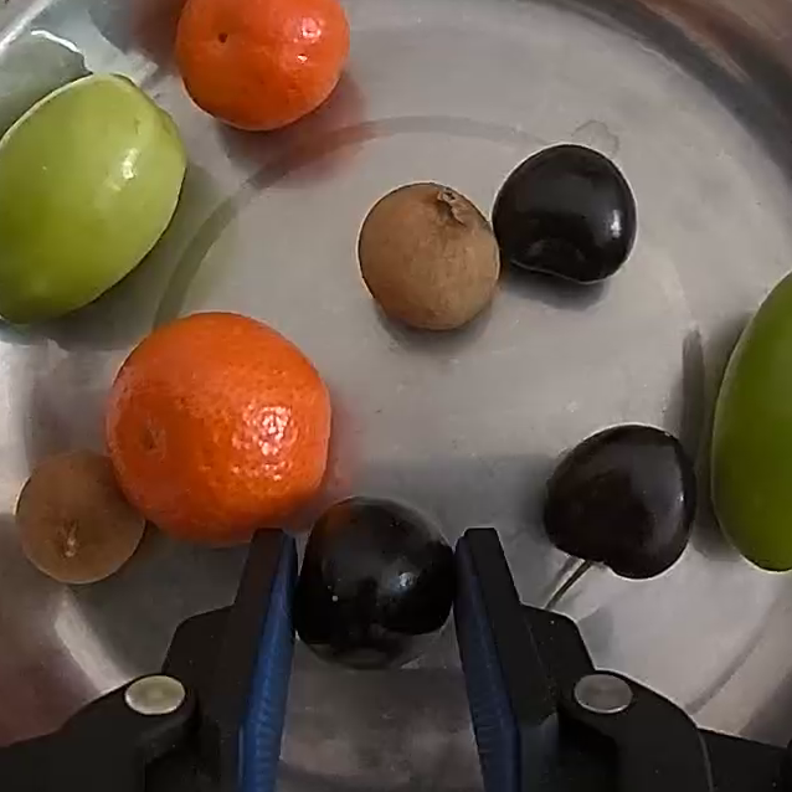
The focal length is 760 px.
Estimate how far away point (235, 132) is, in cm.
16.4
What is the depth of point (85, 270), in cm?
13.9
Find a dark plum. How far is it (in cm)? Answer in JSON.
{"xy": [374, 581], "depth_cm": 10.6}
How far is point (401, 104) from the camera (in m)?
0.16
